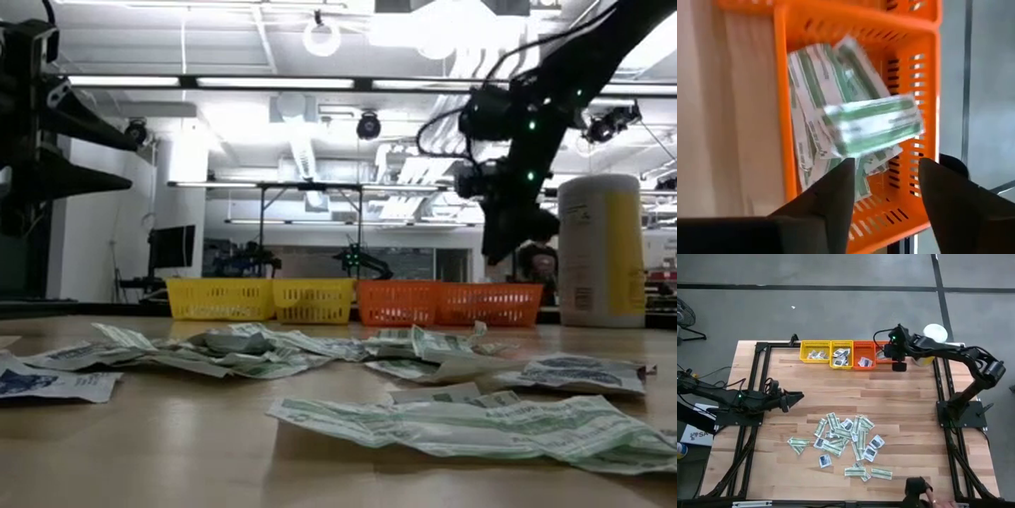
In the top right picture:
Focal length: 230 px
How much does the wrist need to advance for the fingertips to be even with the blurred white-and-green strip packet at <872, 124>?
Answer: Approximately 4.8 cm.
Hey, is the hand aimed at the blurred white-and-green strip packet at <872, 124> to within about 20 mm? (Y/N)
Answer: Y
